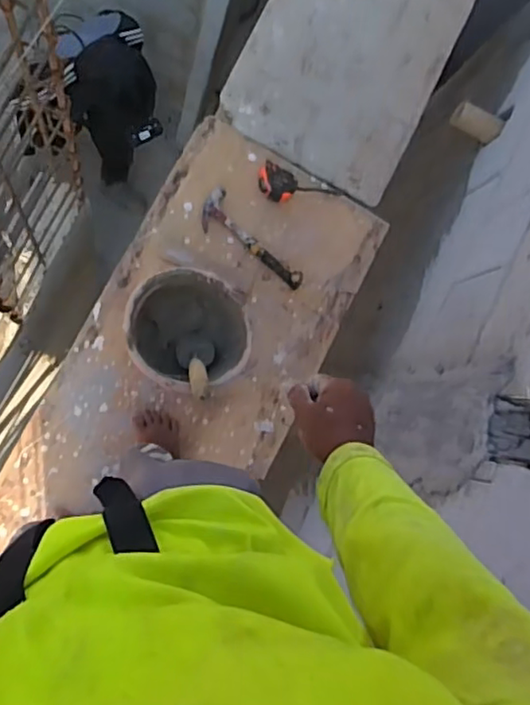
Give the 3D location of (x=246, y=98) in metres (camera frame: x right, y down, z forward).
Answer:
(-0.047, -0.593, 1.435)

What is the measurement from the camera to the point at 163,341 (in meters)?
1.29

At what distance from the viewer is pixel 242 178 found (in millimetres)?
1395

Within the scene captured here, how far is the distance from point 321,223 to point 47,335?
96.3cm

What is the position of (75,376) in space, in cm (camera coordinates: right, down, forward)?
(-40.8, 5.1, 128.3)

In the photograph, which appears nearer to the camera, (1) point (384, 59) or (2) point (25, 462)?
(2) point (25, 462)

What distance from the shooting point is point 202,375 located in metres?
1.15

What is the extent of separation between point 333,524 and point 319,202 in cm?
103.0

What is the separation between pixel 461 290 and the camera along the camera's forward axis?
52.91 inches

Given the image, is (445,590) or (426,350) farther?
(426,350)

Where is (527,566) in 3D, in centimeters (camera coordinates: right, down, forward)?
(29.8, 24.7, 76.7)

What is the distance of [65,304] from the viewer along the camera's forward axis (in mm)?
1873

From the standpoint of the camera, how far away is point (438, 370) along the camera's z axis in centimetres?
124.7

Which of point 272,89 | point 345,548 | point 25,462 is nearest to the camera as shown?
point 345,548

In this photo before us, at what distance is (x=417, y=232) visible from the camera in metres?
1.77

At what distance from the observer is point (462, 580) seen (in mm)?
398

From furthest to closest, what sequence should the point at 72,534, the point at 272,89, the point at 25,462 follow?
the point at 272,89
the point at 25,462
the point at 72,534

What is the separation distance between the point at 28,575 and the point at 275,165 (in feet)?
3.73

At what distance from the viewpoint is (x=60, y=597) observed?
374mm

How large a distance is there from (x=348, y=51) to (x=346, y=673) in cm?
152.2

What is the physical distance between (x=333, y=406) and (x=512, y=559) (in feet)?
1.15

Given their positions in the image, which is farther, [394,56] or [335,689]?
[394,56]

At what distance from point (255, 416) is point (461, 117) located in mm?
944
